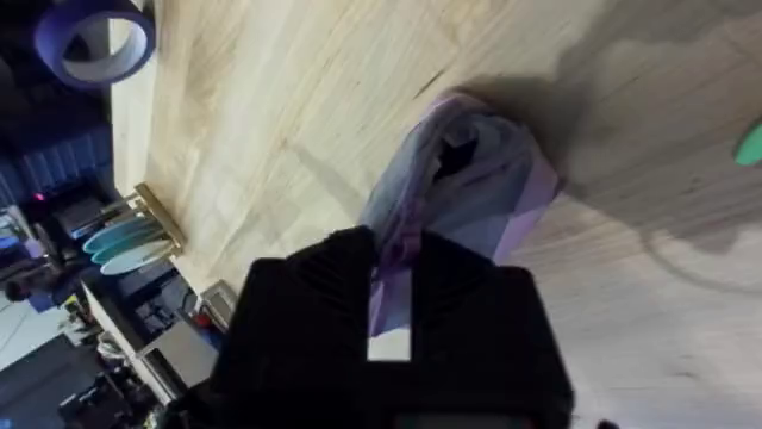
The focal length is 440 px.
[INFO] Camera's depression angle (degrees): 36
